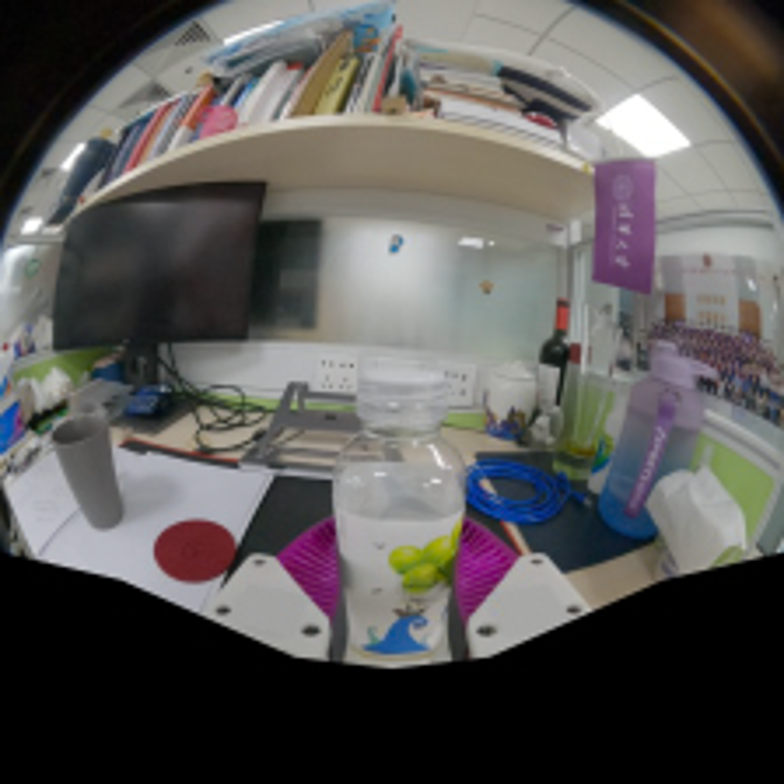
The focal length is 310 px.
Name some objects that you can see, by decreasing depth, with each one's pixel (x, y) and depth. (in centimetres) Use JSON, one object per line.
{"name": "dark wine bottle", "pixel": [554, 355], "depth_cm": 53.2}
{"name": "blue cable coil", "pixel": [554, 491], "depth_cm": 35.8}
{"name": "red round coaster", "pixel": [194, 551], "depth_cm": 20.0}

